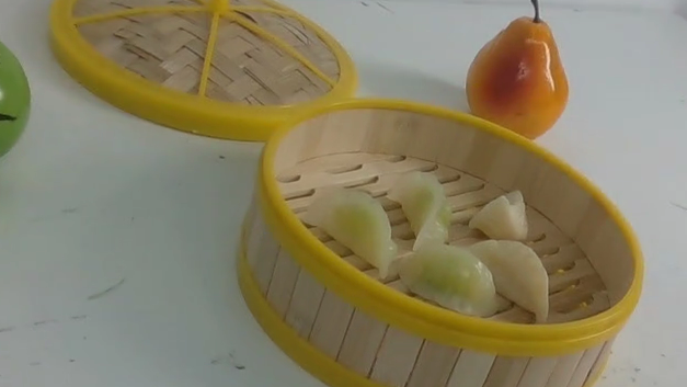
the point at column 569, row 155 range from camera: 79.2 cm
the point at column 283, row 343 range from camera: 50.2 cm
the point at column 661, row 238 range from camera: 71.5 cm
the point at column 516, row 41 range from camera: 74.6 cm
the point at column 29, row 215 range from camera: 54.1 cm
the point at column 205, row 170 range from camera: 62.6 cm
depth to the point at column 140, row 30: 70.0 cm
